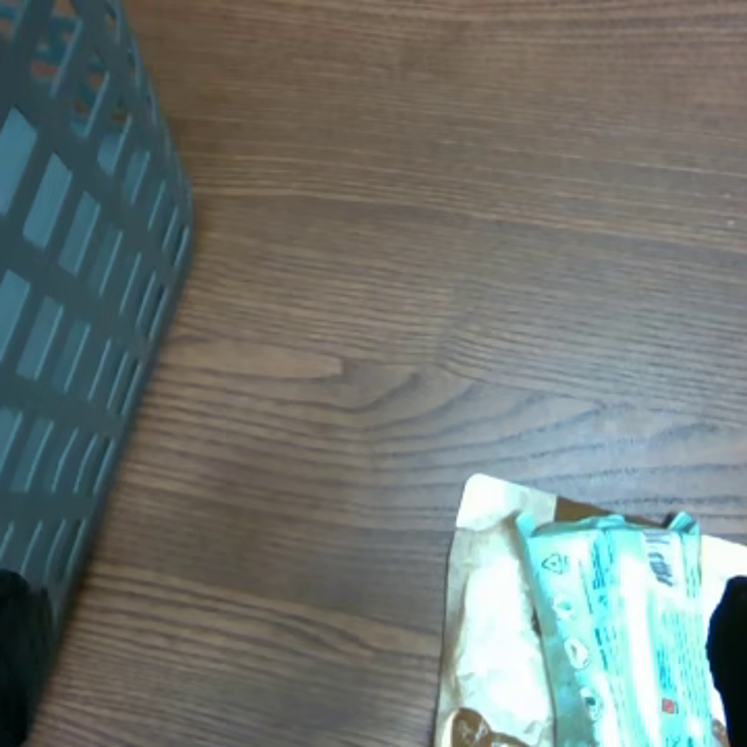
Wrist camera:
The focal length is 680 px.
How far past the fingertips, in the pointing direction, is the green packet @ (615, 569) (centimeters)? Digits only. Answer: 14.9
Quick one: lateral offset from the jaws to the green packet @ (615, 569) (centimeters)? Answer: right by 10.8
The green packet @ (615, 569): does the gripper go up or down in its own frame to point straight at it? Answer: down
